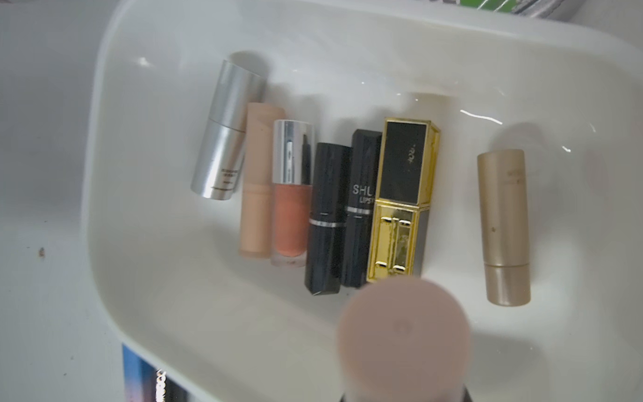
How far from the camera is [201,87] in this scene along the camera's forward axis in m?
0.20

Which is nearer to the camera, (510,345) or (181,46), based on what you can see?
(510,345)

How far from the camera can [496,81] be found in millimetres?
113

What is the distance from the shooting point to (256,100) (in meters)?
0.20

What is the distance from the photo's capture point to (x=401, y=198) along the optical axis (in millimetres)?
143

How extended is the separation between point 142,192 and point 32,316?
25.3cm

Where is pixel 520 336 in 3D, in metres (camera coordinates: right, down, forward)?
(0.098, 0.062, 0.137)

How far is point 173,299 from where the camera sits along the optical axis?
0.20 m

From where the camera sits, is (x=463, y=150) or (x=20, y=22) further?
(x=20, y=22)

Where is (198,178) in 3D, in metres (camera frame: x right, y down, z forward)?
(-0.072, -0.013, 0.212)

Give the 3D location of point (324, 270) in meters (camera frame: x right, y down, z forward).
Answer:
(0.004, 0.036, 0.172)

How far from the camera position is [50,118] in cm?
32.5

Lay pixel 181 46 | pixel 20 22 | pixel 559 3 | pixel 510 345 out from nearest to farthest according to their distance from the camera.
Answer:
pixel 559 3
pixel 510 345
pixel 181 46
pixel 20 22

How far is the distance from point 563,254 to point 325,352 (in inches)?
5.23

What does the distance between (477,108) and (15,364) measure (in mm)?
484

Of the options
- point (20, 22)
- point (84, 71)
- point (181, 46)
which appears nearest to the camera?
point (181, 46)

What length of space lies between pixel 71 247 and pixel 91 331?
0.07m

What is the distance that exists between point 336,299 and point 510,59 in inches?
5.78

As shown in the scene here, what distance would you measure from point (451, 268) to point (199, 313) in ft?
0.47

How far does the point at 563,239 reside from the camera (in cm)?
12.5

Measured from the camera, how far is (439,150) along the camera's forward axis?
15.3 cm

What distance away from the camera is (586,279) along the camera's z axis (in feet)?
0.39

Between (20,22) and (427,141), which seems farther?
(20,22)
